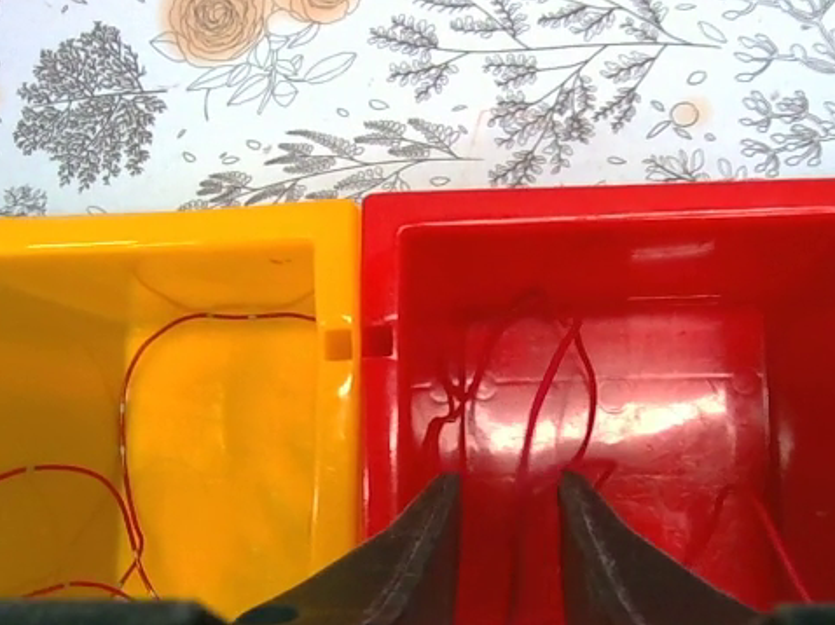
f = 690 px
Would rotating the camera to the right push the floral-printed table cover seen at column 117, row 93 further from the centre of view?
yes
Compared with panning right, does panning the camera left carry less or more chance of the yellow bin seen at column 156, row 364 blocking the middle of the view?
more
